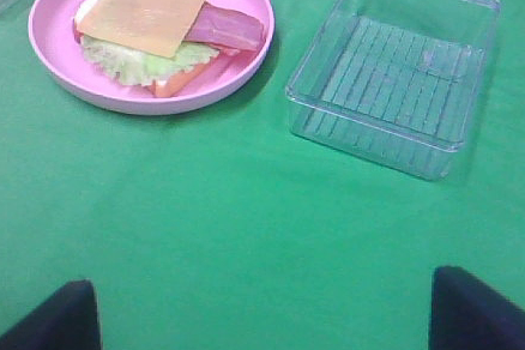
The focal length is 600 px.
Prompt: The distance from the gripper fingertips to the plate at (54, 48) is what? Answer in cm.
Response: 42

